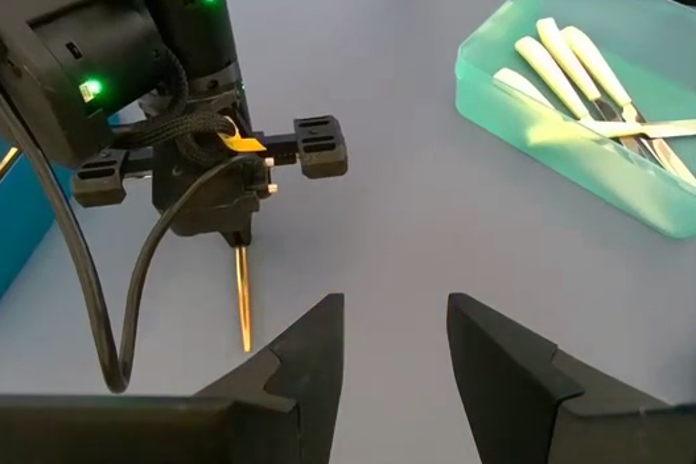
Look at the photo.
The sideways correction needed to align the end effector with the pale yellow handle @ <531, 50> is 17 cm right.
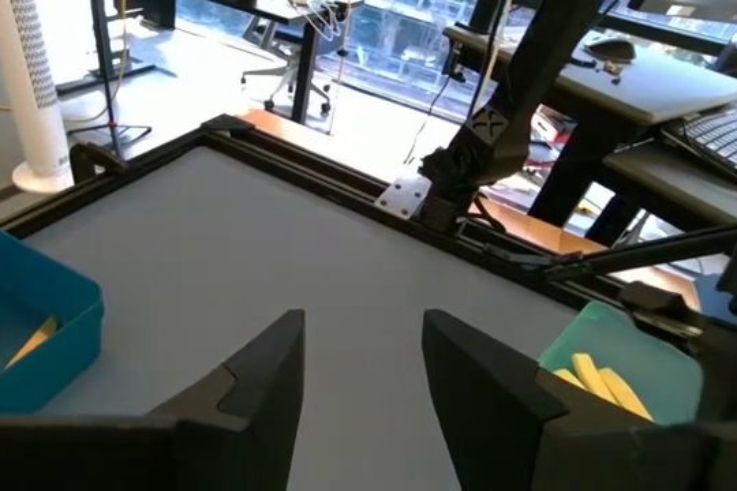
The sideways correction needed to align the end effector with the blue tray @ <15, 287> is 29 cm left.
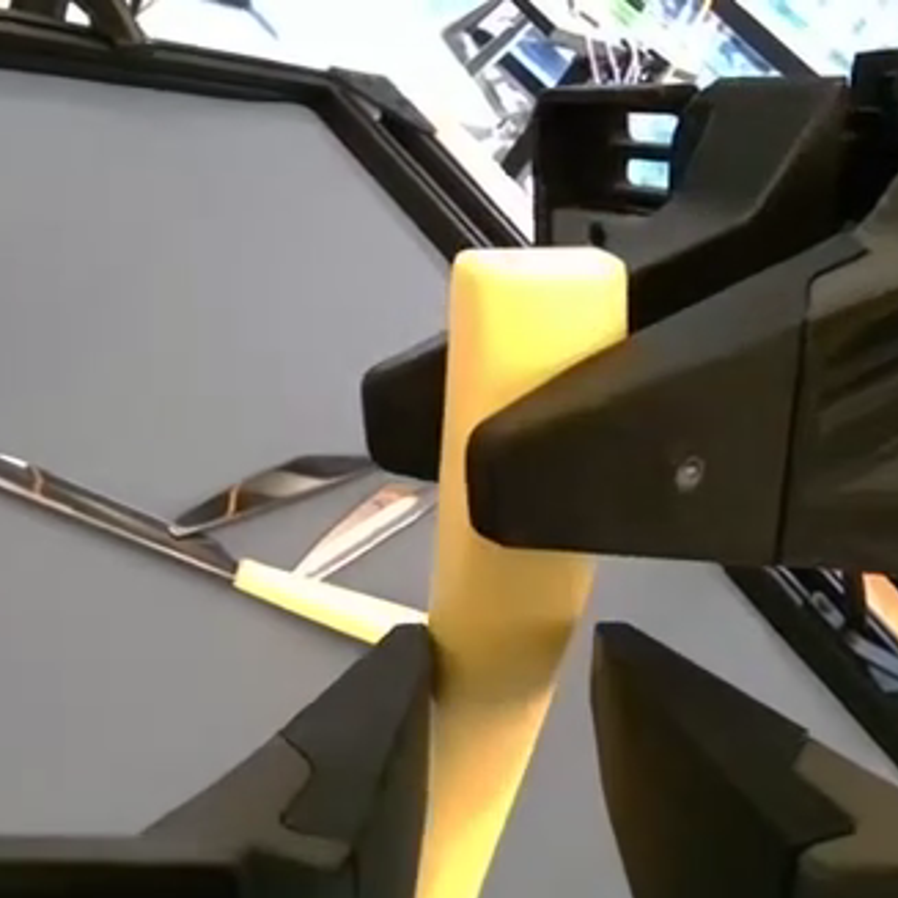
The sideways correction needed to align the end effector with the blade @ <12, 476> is 14 cm left.
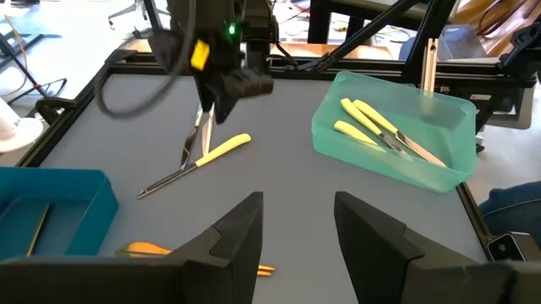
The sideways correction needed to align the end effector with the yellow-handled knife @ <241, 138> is 7 cm left.
